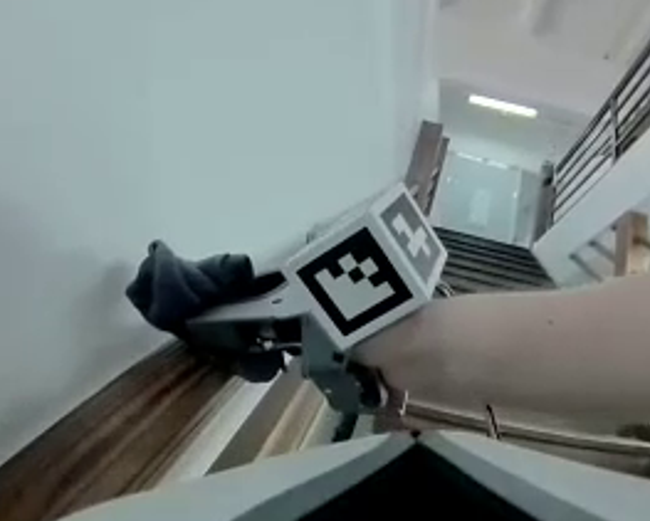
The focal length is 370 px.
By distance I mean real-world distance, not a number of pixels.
Question: The spot at pixel (512, 3) is how far from the spot at pixel (176, 267)? No need to be exact.
Answer: 5.62 m

Question: How far into the scene is the spot at pixel (505, 20), counting from the camera? No need to be exact.
Answer: 4.21 m

Question: I want to know how far the spot at pixel (421, 329) is from the camera. No need to be exact.
Answer: 0.25 m

